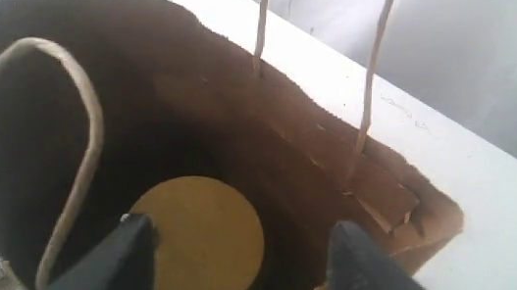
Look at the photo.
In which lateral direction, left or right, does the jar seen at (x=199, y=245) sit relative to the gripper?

Left.

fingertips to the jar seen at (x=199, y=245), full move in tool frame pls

Left 2.7 centimetres, down 10.5 centimetres, forward 16.1 centimetres.

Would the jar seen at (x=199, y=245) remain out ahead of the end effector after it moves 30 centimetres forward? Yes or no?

No.

